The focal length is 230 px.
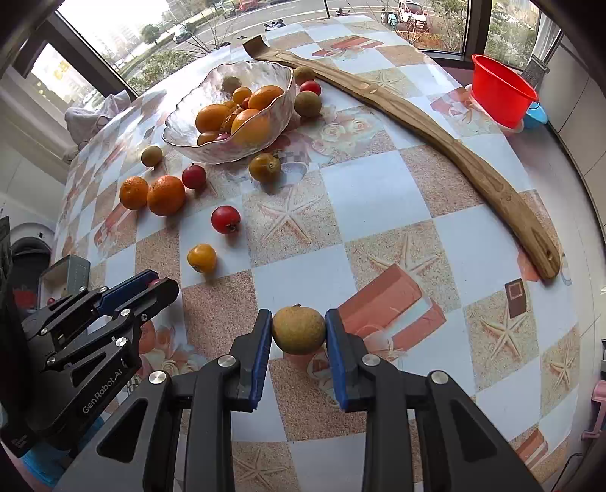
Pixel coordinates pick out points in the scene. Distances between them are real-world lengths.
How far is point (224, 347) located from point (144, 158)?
0.758 feet

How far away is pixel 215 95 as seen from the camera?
0.20 metres

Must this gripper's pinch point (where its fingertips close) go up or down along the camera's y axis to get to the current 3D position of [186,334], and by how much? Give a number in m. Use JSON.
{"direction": "down", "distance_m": 0.023}

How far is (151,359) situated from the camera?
164mm

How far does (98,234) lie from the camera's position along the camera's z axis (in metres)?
0.23

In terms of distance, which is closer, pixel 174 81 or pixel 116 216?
pixel 116 216

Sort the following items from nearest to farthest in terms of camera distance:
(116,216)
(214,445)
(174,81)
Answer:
1. (214,445)
2. (116,216)
3. (174,81)

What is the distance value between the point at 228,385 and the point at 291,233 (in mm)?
112

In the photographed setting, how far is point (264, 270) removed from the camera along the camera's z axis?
0.16m

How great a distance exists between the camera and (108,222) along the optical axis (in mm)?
232

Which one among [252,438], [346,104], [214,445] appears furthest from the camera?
[346,104]

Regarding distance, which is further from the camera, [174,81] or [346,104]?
[174,81]

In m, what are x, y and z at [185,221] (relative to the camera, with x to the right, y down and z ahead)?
(-0.101, -0.033, 0.191)

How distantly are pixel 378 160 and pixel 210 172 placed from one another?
150mm

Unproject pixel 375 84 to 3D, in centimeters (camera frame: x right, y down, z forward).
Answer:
(7.6, -16.9, 17.1)

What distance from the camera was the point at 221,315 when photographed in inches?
6.26

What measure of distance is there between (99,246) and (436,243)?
14.43 inches

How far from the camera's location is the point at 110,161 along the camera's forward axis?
0.28m

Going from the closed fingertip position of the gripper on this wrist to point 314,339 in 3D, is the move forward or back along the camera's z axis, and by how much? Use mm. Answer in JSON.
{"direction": "back", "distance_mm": 24}

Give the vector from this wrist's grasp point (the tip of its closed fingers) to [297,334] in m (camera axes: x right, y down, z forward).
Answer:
(-0.001, -0.001, -0.024)

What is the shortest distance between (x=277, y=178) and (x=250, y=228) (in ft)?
0.15

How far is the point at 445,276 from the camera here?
129 millimetres

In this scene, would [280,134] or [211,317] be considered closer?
[211,317]

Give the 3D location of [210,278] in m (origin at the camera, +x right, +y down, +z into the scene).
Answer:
(-0.066, 0.015, 0.169)

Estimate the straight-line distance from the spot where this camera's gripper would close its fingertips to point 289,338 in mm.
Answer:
24

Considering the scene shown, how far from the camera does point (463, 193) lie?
13.7cm

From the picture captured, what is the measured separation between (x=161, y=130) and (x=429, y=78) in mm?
350
